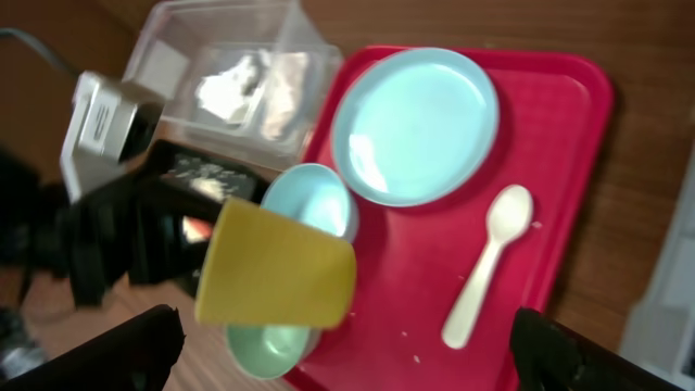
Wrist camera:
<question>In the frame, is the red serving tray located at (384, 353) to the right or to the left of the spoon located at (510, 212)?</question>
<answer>left</answer>
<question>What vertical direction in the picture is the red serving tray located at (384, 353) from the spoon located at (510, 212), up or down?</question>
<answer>down</answer>
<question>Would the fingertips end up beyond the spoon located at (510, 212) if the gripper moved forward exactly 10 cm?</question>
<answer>nope</answer>
